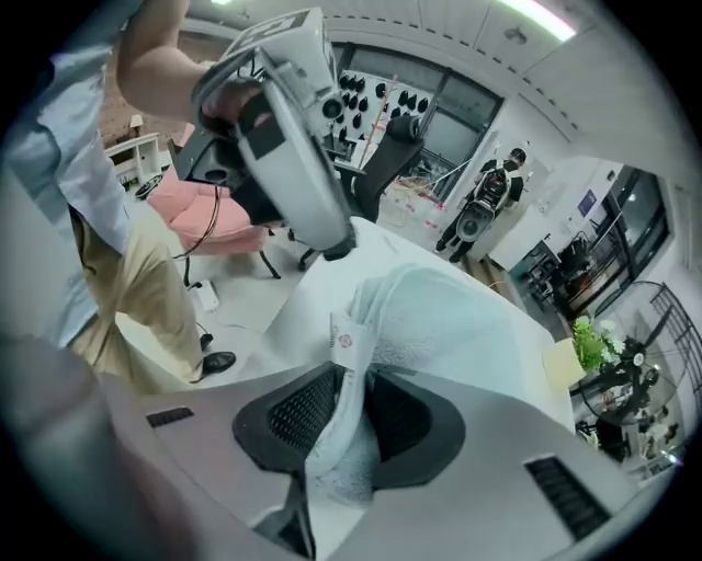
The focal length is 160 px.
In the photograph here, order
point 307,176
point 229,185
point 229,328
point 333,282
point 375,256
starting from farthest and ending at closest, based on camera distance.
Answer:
point 229,328 → point 375,256 → point 333,282 → point 229,185 → point 307,176

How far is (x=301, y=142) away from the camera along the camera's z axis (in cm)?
6.3

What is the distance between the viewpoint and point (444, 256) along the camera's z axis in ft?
6.866

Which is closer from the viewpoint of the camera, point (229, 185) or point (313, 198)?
point (313, 198)

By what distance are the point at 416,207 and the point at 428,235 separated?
0.448 meters

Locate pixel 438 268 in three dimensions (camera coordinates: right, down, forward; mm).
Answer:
(153, -26, 274)

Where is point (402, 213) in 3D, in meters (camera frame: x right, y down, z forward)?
(0.772, -1.092, 2.391)

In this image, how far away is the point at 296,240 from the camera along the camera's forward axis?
132.8 cm

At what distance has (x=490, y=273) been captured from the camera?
6.428ft

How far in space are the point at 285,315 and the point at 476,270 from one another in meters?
2.623

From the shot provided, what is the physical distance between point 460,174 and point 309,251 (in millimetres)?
2711

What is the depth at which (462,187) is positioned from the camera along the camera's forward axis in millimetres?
1869

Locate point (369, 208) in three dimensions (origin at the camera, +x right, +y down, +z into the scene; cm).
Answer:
(11.4, -50.1, 104.6)

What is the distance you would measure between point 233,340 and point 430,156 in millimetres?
3333

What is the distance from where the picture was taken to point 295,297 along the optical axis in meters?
0.153

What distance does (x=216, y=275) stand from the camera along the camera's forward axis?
88.1cm

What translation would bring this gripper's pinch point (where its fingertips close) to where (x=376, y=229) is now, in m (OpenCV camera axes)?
(0.051, -0.150, 0.179)

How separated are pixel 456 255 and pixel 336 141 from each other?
2845 mm

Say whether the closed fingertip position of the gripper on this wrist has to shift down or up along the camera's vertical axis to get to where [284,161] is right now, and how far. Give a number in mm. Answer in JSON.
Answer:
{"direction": "up", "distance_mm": 111}

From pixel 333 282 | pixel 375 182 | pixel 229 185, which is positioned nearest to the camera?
pixel 229 185

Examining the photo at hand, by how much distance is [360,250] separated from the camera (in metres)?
0.230

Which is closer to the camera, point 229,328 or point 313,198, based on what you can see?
point 313,198

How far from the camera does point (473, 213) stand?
1539 millimetres

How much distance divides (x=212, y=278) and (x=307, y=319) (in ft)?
3.611

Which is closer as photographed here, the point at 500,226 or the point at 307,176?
the point at 307,176

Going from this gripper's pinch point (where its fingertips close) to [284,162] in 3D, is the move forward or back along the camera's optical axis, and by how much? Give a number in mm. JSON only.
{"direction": "back", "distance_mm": 42}

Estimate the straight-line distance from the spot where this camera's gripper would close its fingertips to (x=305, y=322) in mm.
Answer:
52
